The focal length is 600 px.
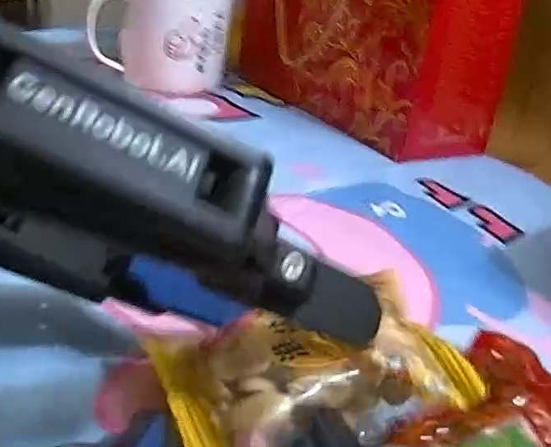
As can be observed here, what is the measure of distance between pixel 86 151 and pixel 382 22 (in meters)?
0.338

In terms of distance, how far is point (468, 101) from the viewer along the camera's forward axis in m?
0.407

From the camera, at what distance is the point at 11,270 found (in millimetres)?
169

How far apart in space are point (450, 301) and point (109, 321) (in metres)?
0.137

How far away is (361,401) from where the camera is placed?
14.2 centimetres

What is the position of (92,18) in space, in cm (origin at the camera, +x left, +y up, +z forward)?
(13.6, 15.8, 43.2)

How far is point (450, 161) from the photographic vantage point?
414 mm

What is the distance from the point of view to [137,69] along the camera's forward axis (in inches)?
17.92

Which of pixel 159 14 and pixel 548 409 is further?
pixel 159 14

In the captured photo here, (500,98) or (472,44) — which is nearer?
(472,44)

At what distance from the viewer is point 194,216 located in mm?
96

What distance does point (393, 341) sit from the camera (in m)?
0.168

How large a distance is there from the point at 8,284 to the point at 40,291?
0.014 metres

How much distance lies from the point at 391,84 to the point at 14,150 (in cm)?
33.6

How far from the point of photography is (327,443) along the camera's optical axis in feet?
0.362

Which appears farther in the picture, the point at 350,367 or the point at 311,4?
the point at 311,4

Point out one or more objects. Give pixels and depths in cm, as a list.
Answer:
- nut packet (289, 392): 13.5 cm

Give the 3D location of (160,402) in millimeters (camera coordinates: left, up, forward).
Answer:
(34, -53, 175)
